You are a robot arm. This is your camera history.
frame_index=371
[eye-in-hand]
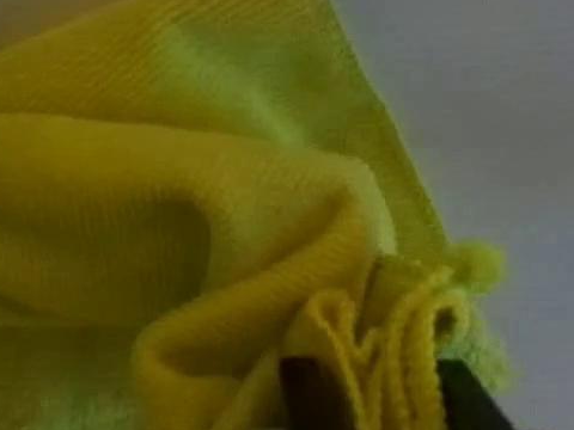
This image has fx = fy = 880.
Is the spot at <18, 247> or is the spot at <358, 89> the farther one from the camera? The farther one is the spot at <358, 89>.
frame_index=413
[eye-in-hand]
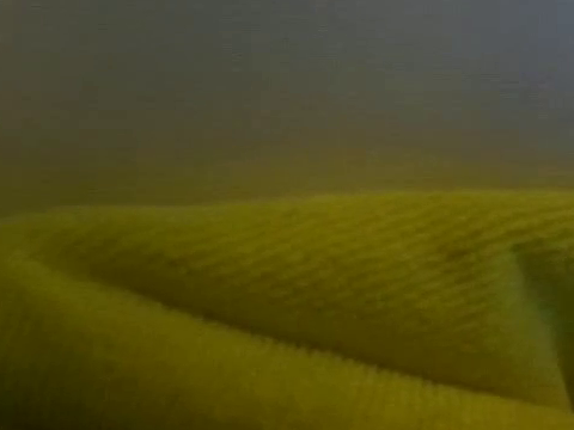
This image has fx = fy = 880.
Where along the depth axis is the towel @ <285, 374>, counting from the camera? 5 inches from the camera.
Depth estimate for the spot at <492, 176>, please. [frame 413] Depth: 5 inches.
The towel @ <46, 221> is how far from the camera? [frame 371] 7 inches, roughly.
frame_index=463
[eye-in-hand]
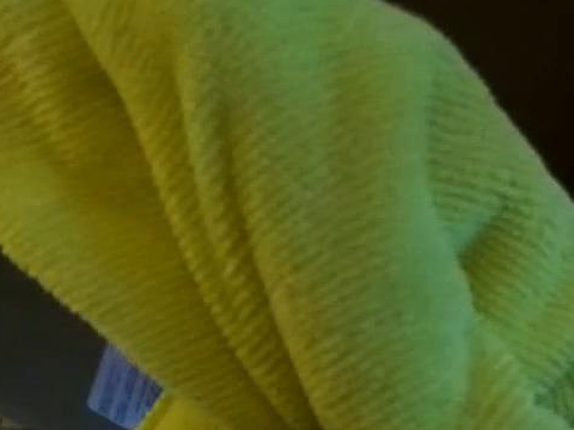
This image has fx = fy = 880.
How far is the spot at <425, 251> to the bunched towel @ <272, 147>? Estimated: 1 inch.
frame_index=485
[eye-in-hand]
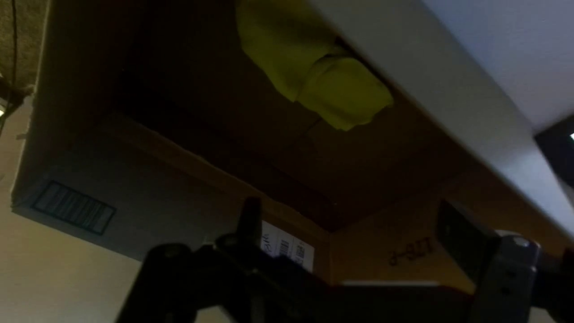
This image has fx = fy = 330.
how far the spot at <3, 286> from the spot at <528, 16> Estimated: 33 inches.
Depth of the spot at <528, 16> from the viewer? About 16 inches.
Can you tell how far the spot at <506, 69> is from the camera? Depth: 18 inches.
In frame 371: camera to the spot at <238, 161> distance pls About 7 inches.
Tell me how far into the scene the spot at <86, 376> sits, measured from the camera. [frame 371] That's 8 inches.
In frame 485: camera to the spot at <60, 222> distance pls Somewhere near 13 inches.
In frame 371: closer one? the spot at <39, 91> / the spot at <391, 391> The spot at <391, 391> is closer.
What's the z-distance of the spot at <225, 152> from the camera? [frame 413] Close to 5 inches.
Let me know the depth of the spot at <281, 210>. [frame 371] It's about 7 inches away.
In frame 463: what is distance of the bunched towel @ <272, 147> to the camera Roughly 5 inches.
